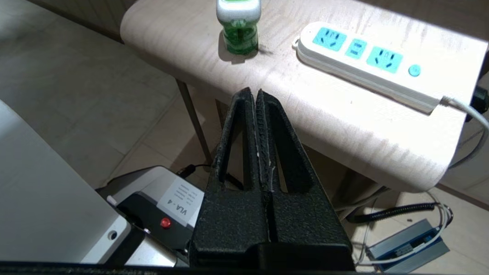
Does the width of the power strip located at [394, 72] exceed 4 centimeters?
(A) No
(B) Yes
(B)
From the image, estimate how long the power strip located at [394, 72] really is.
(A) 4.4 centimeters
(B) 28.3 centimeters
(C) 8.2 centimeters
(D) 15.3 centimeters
(D)
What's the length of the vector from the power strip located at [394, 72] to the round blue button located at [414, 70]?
2.0 centimeters
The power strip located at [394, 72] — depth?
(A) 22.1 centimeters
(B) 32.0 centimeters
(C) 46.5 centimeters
(B)
